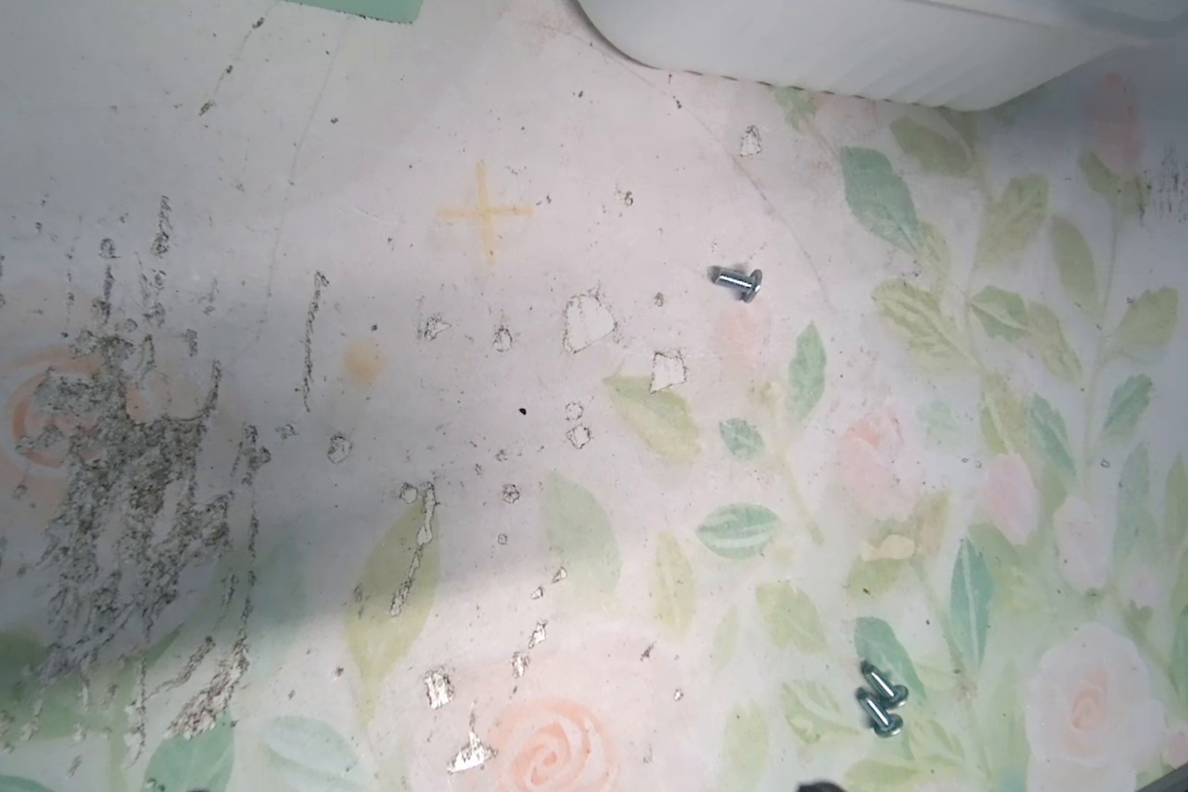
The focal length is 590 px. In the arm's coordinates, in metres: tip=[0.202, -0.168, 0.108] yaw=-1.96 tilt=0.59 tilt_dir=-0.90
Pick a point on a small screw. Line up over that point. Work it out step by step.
Small screw: at (732, 277)
Going straight down, the gripper lands at: (417, 635)
Offset right in the picture ≈ 0.116 m
Offset up in the picture ≈ 0.117 m
Picture right, in the arm's axes = (cos(yaw), sin(yaw)) = (cos(-1.96), sin(-1.96)) = (-0.379, -0.925)
Picture up, in the arm's axes = (-sin(yaw), cos(yaw)) = (0.925, -0.379)
Move = offset right × picture right + offset up × picture up = 0.116 × (-0.379, -0.925) + 0.117 × (0.925, -0.379) = (0.064, -0.152) m
Goal = tip + move = (0.202, -0.168) + (0.064, -0.152) = (0.266, -0.320) m
Distance to move = √(0.064² + (-0.152)²) = 0.165 m
Lined up before the move (within 0.02 m)? 0.165 ≥ 0.02, so no
